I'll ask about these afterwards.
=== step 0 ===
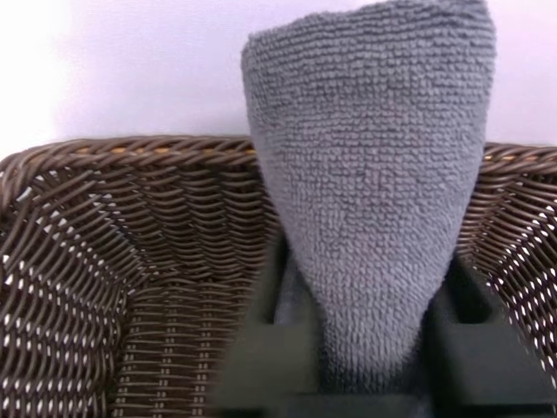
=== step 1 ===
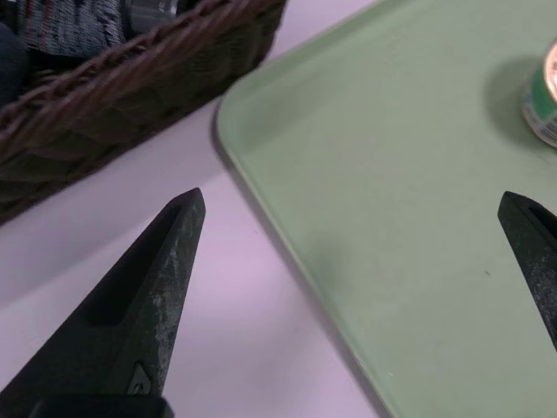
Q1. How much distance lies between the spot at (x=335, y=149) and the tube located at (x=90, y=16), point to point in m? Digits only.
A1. 0.157

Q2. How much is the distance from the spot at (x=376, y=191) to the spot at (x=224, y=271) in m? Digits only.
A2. 0.102

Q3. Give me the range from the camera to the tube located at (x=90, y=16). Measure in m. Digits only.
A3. 0.235

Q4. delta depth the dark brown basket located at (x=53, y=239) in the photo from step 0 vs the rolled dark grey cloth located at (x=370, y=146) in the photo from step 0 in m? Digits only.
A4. 0.131

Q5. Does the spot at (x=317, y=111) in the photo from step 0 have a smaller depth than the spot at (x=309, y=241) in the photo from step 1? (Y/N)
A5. Y

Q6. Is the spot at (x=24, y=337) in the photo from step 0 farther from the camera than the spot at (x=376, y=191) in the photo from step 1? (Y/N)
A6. N

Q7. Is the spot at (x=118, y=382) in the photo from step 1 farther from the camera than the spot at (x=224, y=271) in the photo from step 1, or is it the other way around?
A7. spot at (x=224, y=271) in the photo from step 1

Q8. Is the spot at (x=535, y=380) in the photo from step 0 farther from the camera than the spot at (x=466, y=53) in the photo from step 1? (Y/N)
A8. N

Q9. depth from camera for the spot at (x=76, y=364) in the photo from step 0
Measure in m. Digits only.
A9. 0.208

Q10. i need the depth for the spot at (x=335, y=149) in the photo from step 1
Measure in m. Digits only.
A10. 0.246

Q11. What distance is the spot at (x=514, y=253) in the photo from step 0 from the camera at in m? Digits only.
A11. 0.221

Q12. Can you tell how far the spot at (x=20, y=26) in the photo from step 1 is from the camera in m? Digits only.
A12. 0.267

